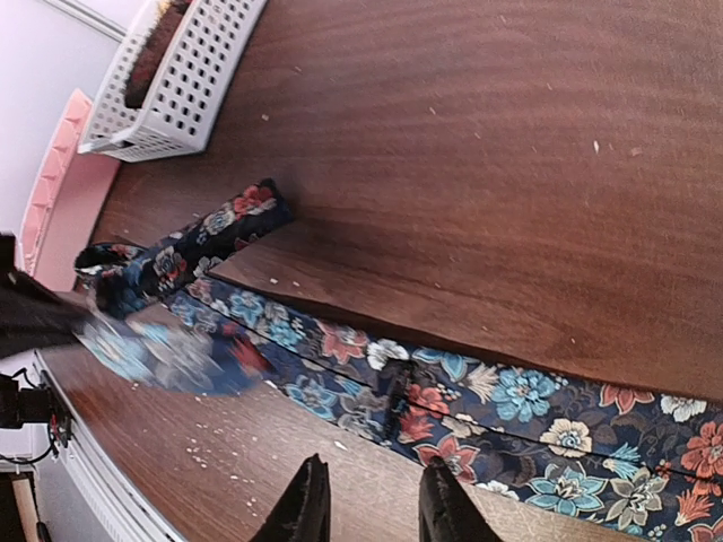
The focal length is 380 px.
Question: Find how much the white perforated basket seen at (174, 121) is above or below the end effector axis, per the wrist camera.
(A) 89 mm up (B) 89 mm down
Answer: A

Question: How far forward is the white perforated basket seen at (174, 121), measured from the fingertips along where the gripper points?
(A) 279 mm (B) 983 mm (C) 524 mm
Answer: A

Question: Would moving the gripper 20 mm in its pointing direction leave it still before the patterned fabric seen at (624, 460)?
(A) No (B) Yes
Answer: B

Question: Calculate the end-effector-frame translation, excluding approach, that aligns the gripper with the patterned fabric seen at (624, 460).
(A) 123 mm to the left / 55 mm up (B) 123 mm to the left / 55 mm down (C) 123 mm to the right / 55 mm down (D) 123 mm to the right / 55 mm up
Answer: C

